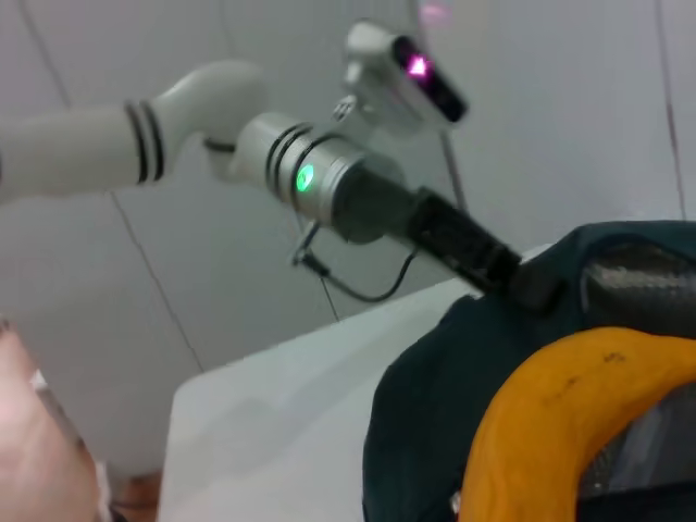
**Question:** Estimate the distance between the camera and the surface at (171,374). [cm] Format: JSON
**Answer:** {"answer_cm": 159.0}

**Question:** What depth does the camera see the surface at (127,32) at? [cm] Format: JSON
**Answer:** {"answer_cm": 124.3}

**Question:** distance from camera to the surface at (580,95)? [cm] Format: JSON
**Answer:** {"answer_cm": 73.1}

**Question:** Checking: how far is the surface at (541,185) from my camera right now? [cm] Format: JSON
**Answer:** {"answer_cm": 92.0}

